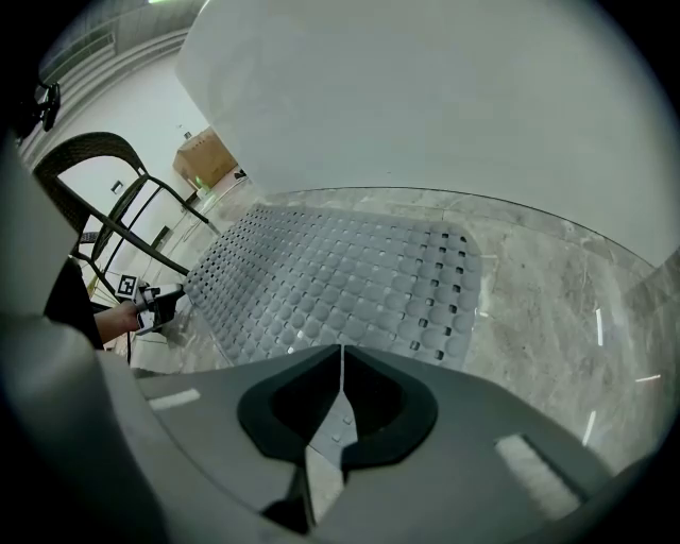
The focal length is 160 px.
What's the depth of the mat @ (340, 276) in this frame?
approx. 24.8 cm
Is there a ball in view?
no
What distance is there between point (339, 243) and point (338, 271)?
approx. 5.8 cm
